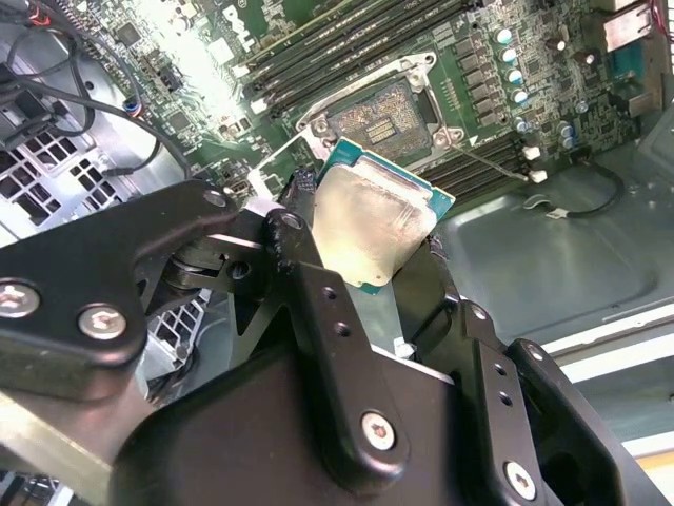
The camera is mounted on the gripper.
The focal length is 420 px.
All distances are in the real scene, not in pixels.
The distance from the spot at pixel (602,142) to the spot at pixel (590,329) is 6.5 in.
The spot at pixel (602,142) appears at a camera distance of 11.7 in.
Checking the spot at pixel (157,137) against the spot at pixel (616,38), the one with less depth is the spot at pixel (616,38).
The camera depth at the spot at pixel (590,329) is 7.9 in.
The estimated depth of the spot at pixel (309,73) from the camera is 10.6 in.
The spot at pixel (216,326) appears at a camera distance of 15.3 in.
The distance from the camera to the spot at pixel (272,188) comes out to 12.6 in.
